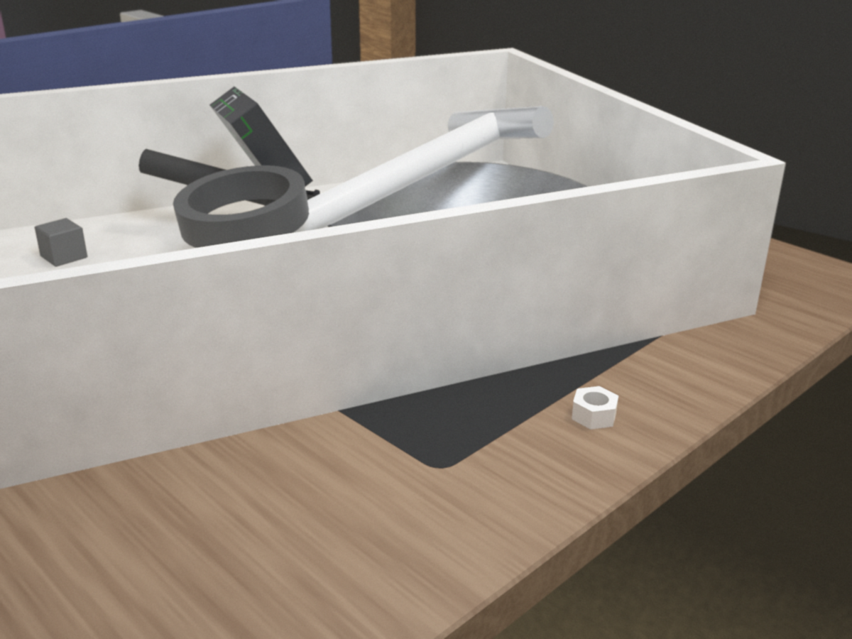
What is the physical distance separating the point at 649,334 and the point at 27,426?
41.6 cm

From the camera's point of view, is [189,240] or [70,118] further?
[70,118]

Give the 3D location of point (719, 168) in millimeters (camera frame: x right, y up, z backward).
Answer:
(202, 104, -639)

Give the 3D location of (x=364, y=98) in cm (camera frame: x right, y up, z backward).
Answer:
(-6.1, 21.9, -91.7)

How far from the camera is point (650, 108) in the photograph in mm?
770

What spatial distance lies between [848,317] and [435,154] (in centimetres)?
35.1

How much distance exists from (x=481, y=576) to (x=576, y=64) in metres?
2.92

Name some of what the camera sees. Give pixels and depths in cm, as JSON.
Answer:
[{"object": "block", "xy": [61, 241], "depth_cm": 75.8}, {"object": "box", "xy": [255, 132], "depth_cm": 73.4}]

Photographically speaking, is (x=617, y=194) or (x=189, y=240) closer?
(x=617, y=194)

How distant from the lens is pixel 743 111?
9.498 ft

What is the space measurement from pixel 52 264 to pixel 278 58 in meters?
0.51

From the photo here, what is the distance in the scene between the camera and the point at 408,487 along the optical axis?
1.705 ft

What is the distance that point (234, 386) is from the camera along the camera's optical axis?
0.55 metres

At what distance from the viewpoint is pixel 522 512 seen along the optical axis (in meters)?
0.50

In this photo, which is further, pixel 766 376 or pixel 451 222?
pixel 766 376

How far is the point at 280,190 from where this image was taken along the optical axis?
0.72 m

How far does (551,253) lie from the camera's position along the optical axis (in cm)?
60.1

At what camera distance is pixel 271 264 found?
52.3 centimetres
